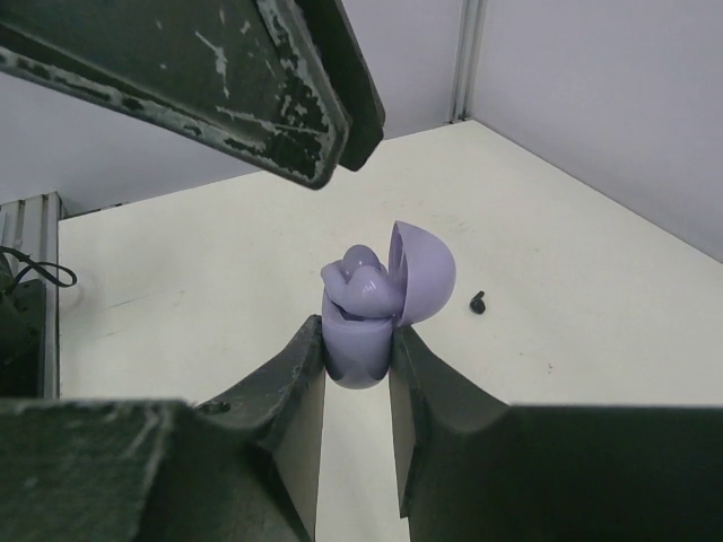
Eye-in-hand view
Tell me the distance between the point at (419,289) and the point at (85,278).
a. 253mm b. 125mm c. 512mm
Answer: c
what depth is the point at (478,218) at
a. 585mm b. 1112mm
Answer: a
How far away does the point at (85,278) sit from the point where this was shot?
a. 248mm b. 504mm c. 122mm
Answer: b
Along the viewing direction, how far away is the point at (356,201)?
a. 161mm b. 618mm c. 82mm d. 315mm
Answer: b
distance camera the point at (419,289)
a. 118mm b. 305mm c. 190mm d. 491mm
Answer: a
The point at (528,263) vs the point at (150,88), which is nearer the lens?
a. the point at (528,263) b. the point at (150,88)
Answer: b
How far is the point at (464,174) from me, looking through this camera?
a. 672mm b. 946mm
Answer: a
